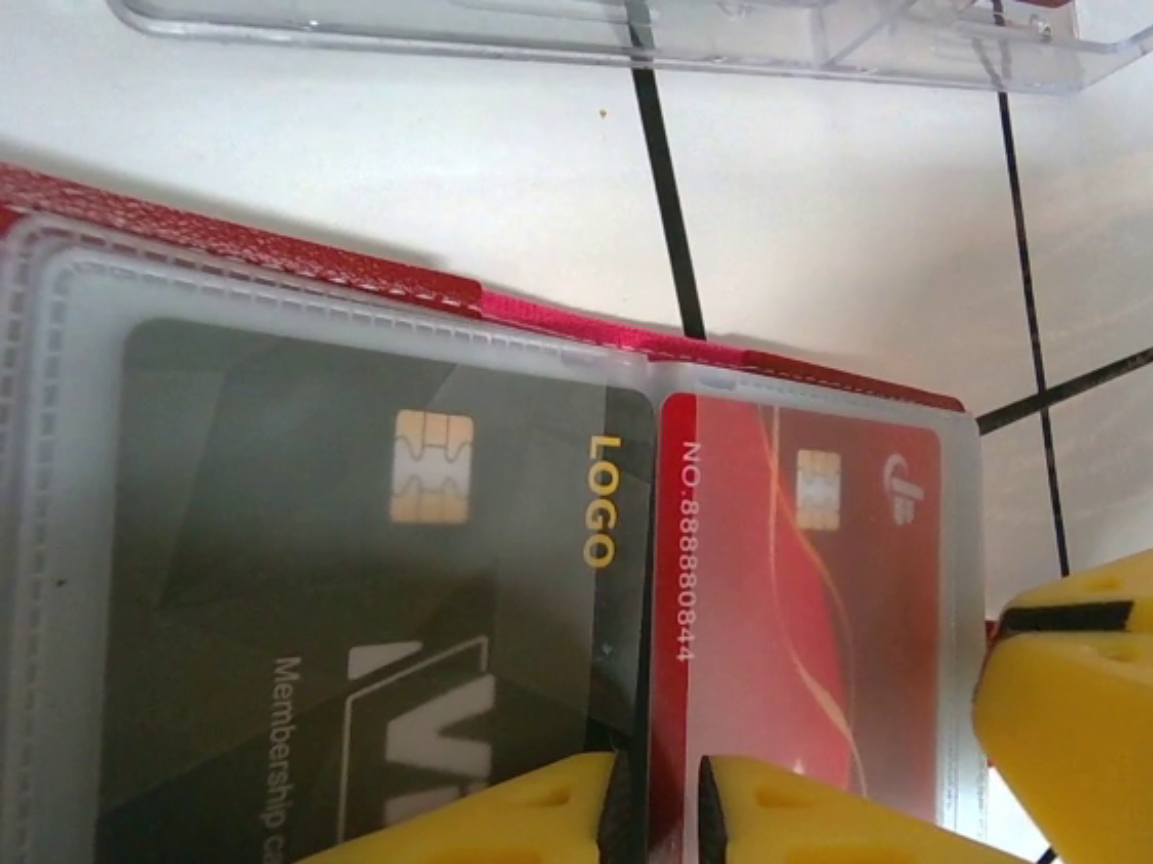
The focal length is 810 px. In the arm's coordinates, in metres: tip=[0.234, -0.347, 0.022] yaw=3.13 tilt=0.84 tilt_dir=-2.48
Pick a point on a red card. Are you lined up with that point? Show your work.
Red card: pixel (799, 635)
Where the gripper would land if it went straight down: (656, 788)
Offset right in the image: about 0.024 m
Offset up in the image: about 0.016 m
Image right, in the arm's axes = (cos(yaw), sin(yaw)) = (cos(3.13), sin(3.13)) = (-1.000, 0.012)
Image up, in the arm's axes = (-sin(yaw), cos(yaw)) = (-0.012, -1.000)
Move = offset right * image right + offset up * image up = 0.024 * (-1.000, 0.012) + 0.016 * (-0.012, -1.000) = (-0.024, -0.016) m
Goal = tip + move = (0.234, -0.347) + (-0.024, -0.016) = (0.210, -0.363) m
Length of the move = sqrt((-0.024)^2 + (-0.016)^2) = 0.029 m
Lined up (within 0.02 m)? 0.029 >= 0.02, so no
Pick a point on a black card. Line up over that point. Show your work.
Black card: pixel (306, 615)
Where the gripper would land if it went straight down: (656, 788)
Offset right in the image: about -0.038 m
Offset up in the image: about 0.024 m
Image right, in the arm's axes = (cos(yaw), sin(yaw)) = (cos(3.13), sin(3.13)) = (-1.000, 0.012)
Image up, in the arm's axes = (-sin(yaw), cos(yaw)) = (-0.012, -1.000)
Move = offset right * image right + offset up * image up = -0.038 * (-1.000, 0.012) + 0.024 * (-0.012, -1.000) = (0.038, -0.024) m
Goal = tip + move = (0.234, -0.347) + (0.038, -0.024) = (0.272, -0.371) m
Length of the move = sqrt(0.038^2 + (-0.024)^2) = 0.045 m
Lined up to begin with (within 0.02 m)? 0.045 >= 0.02, so no
